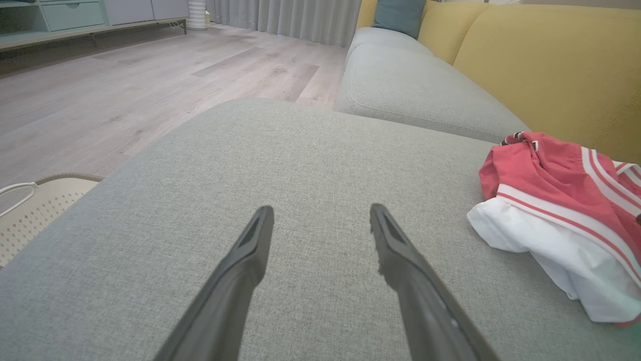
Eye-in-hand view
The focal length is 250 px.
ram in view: No.
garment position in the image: column 561, row 200
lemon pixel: Can't see any lemon.
